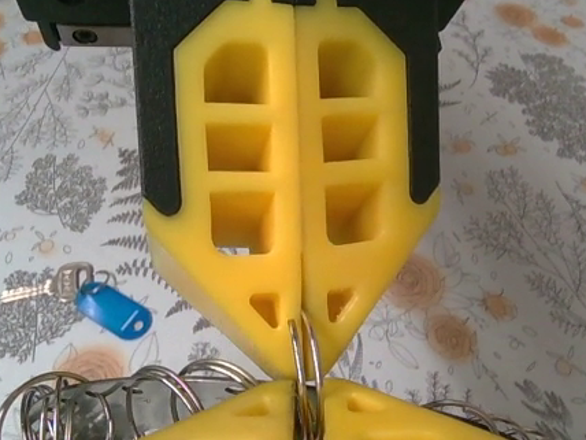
To bring the silver key near column 73, row 276 and the gripper together by moving only the silver key near column 73, row 276, which way should it go in the camera view: left or right?
(a) right (b) left
a
From the middle of the image, which direction, left or right, should a sideways sweep go so that it reaches the border having never met the blue key near column 100, row 303?
(a) right (b) left
a
